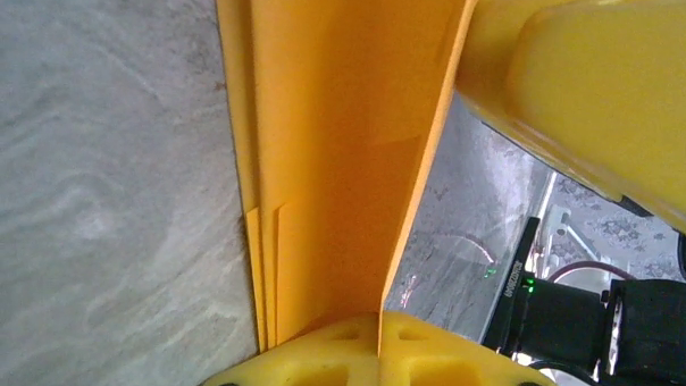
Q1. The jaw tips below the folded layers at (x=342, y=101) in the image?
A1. Yes.

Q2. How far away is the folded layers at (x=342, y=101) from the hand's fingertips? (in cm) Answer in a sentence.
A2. The gap between the jaw tips and the folded layers at (x=342, y=101) is about 5.1 cm.

